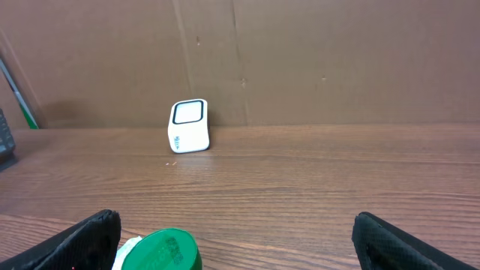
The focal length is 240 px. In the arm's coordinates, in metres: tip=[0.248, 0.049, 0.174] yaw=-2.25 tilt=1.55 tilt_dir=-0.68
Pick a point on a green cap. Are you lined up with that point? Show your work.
Green cap: at (166, 251)
Where the gripper would land if lowered vertically: below the picture
Offset right in the picture ≈ -0.078 m
Offset up in the picture ≈ 0.077 m
Picture right, in the arm's axes = (cos(yaw), sin(yaw)) = (cos(-2.25), sin(-2.25)) = (-0.628, -0.778)
Picture up, in the arm's axes = (-sin(yaw), cos(yaw)) = (0.778, -0.628)
Move = offset right * picture right + offset up * picture up = -0.078 * (-0.628, -0.778) + 0.077 * (0.778, -0.628) = (0.109, 0.012) m
Target = tip + move = (0.248, 0.049) + (0.109, 0.012) = (0.357, 0.061) m
Distance to move = sqrt(0.109^2 + 0.012^2) = 0.110 m
Lined up (within 0.02 m)? 0.110 >= 0.02, so no
